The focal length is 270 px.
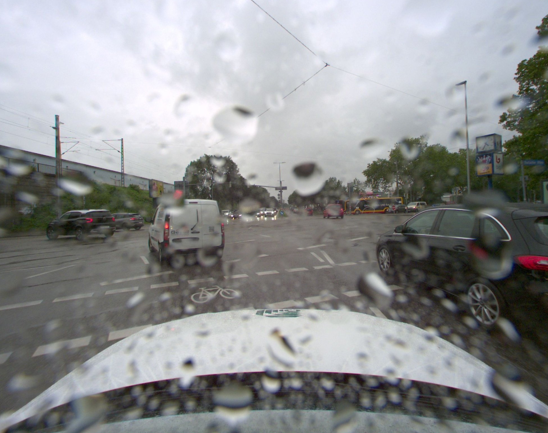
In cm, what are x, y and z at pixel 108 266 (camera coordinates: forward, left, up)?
(745, 448, -134)

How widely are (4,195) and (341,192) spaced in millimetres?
64516

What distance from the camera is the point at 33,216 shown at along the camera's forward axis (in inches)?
1161

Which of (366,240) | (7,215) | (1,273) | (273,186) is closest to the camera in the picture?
(1,273)

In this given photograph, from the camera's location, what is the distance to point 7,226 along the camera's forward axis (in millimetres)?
27350

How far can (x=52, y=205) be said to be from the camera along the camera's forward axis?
31.7 metres

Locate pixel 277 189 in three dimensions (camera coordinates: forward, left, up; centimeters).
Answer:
(4836, -69, 476)

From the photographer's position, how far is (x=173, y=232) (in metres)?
6.93

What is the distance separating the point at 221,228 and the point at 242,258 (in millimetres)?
1162

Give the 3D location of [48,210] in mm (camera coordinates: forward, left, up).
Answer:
(30359, 25146, 662)

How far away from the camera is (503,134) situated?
16.4 m

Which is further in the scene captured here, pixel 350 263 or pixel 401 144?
pixel 401 144

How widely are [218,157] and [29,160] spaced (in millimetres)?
40962

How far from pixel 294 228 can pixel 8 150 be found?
217ft

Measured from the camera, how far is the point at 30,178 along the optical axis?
96.6ft

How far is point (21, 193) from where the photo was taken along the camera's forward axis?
93.0 ft

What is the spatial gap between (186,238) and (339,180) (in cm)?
7166

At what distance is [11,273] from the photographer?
7095mm

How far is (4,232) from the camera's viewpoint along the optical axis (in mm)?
26317

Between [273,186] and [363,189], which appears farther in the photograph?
[363,189]

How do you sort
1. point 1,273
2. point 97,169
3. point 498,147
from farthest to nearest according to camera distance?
point 97,169
point 498,147
point 1,273

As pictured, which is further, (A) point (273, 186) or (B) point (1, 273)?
(A) point (273, 186)

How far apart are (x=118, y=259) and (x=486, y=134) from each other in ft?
66.7
